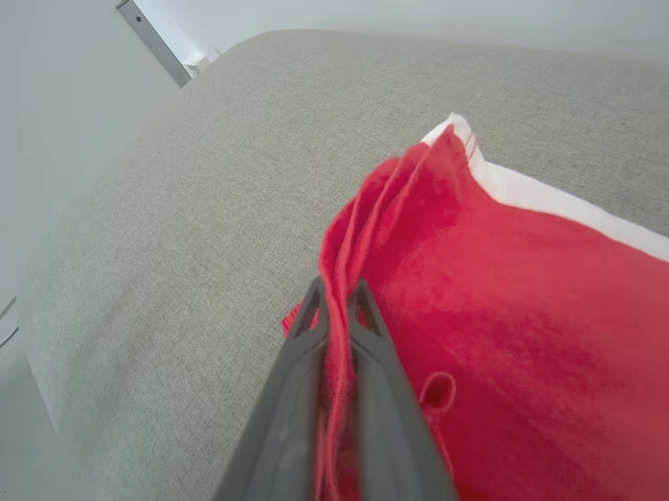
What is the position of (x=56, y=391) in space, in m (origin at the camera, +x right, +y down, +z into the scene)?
(-0.234, 0.118, 0.284)

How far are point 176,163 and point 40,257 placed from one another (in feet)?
0.72

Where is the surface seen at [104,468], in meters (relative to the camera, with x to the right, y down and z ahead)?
(-0.153, 0.145, 0.219)

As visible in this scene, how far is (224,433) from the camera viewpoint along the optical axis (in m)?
0.19

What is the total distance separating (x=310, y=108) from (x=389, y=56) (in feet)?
0.31

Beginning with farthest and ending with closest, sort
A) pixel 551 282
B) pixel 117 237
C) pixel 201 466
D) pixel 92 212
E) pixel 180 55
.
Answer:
1. pixel 180 55
2. pixel 92 212
3. pixel 117 237
4. pixel 201 466
5. pixel 551 282

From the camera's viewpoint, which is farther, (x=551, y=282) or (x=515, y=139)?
(x=515, y=139)

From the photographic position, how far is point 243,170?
31.5 centimetres

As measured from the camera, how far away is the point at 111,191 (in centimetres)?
43.2

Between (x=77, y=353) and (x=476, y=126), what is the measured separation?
0.37 m

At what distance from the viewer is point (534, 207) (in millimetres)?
179

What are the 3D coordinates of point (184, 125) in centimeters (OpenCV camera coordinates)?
(-18.3, -15.2, 44.0)

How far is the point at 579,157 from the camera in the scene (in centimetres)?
19.4

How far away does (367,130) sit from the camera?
27.8 centimetres

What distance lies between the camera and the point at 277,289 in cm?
22.4

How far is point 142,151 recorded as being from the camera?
18.08 inches

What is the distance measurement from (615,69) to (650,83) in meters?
0.03

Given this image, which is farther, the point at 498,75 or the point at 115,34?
the point at 115,34

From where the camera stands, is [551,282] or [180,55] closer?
[551,282]

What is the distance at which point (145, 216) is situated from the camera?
1.152ft

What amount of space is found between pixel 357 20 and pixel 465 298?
21.57 inches

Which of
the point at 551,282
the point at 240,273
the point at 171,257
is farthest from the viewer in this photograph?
the point at 171,257

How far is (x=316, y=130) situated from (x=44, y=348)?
1.053 ft
